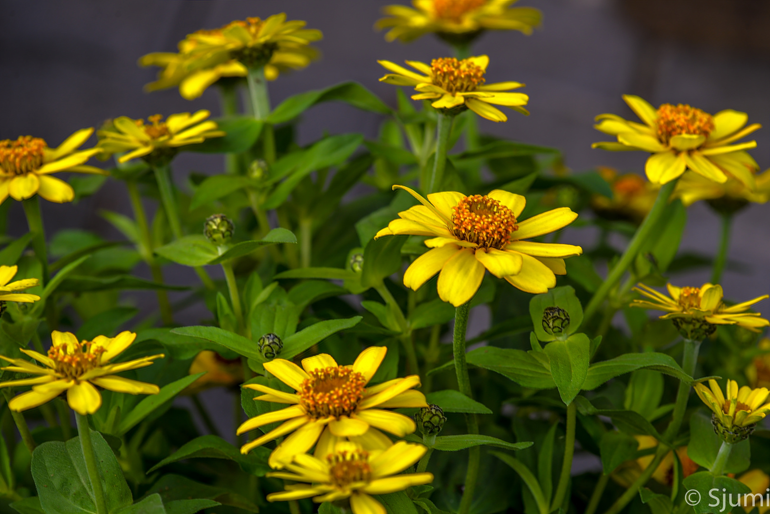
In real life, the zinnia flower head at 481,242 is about 4 centimetres long.
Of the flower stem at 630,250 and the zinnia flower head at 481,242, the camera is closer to the zinnia flower head.
